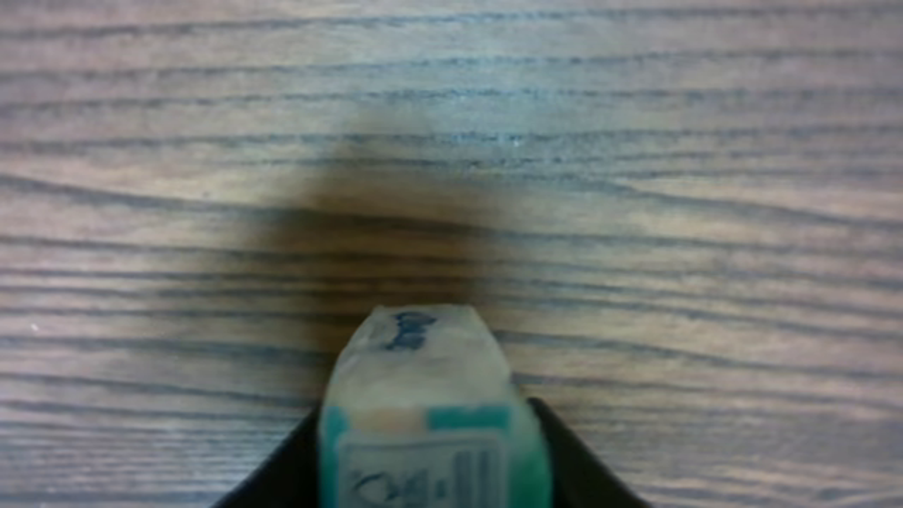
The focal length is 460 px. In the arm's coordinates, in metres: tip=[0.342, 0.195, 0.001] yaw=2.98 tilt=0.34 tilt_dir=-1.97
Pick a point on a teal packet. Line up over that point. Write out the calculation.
Teal packet: at (431, 436)
Where the gripper would land: (443, 402)
Gap right in the picture ≈ -0.004 m
Gap up in the picture ≈ 0.013 m (measured parallel to the ground, though from here the point appears below the landing spot)
Picture right, in the arm's axes = (cos(yaw), sin(yaw)) = (cos(2.98), sin(2.98)) = (-0.987, 0.161)
Picture up, in the arm's axes = (-sin(yaw), cos(yaw)) = (-0.161, -0.987)
Move = gap right × picture right + gap up × picture up = -0.004 × (-0.987, 0.161) + 0.013 × (-0.161, -0.987) = (0.002, -0.013) m
Goal = tip + move = (0.342, 0.195) + (0.002, -0.013) = (0.344, 0.182) m
Length of the move = √(0.002² + (-0.013)²) = 0.013 m
Lined up before moving (within 0.02 m)? 0.013 < 0.02, so yes
